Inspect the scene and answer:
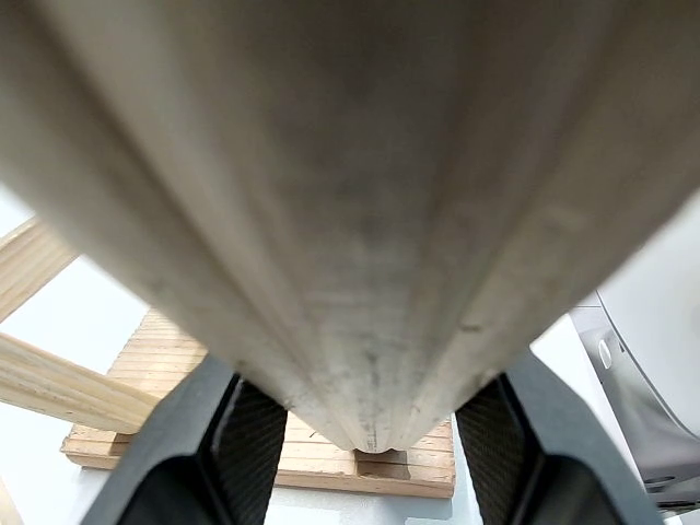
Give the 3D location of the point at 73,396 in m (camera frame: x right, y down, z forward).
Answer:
(-0.138, 0.054, 0.159)

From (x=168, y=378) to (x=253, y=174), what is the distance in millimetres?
248

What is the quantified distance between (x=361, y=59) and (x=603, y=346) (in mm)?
301

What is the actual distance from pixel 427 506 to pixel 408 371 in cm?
18.0

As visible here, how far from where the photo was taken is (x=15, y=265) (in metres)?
0.14

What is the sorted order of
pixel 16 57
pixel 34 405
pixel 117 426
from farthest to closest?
pixel 117 426
pixel 34 405
pixel 16 57

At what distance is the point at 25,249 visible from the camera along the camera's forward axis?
0.14 m

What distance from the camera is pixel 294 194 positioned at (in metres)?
0.03

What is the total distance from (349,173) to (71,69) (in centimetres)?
2.5

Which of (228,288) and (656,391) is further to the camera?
(656,391)

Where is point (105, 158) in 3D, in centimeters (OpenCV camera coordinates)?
(-2.4, -1.2, 3.2)

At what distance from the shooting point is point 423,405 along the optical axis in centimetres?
7.4

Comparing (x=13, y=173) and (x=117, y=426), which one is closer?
(x=13, y=173)

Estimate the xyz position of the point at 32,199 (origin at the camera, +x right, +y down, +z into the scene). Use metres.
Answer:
(-0.034, -0.009, 0.034)

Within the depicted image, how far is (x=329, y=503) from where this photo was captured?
20.0 cm

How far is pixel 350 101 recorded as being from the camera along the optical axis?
1.11 inches

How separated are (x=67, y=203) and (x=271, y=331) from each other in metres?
0.03

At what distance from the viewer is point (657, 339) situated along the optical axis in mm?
190

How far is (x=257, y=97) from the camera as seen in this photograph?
0.092 feet

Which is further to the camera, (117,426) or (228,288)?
(117,426)

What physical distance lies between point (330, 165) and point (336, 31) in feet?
0.03

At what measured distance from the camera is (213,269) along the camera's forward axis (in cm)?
4.2

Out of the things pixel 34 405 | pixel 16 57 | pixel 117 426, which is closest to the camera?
pixel 16 57
